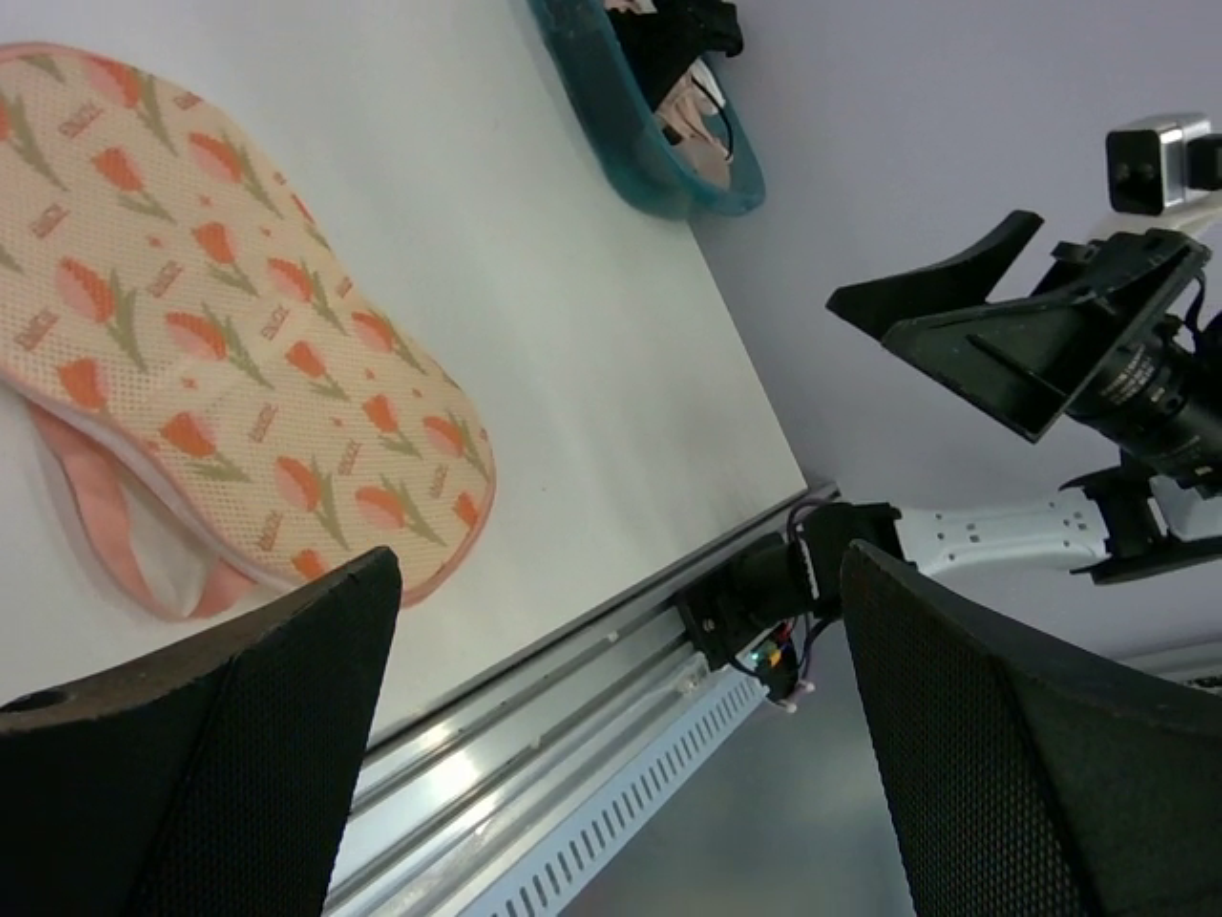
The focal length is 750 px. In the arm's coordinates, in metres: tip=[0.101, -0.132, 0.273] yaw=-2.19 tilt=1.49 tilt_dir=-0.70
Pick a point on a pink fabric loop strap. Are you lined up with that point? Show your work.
Pink fabric loop strap: pixel (90, 469)
Spot straight below the gripper: (148, 757)
Error right in the image ≈ -0.061 m
Error up in the image ≈ 0.109 m
Image right, in the arm's axes = (cos(yaw), sin(yaw)) = (cos(-2.19), sin(-2.19)) = (-0.580, -0.814)
Image up, in the arm's axes = (-sin(yaw), cos(yaw)) = (0.814, -0.580)
Move = error right × image right + error up × image up = -0.061 × (-0.580, -0.814) + 0.109 × (0.814, -0.580) = (0.124, -0.014) m
Target = tip + move = (0.101, -0.132) + (0.124, -0.014) = (0.225, -0.146) m
Length of the move = √(0.124² + (-0.014)²) = 0.125 m
Lined up (within 0.02 m)? 0.125 ≥ 0.02, so no
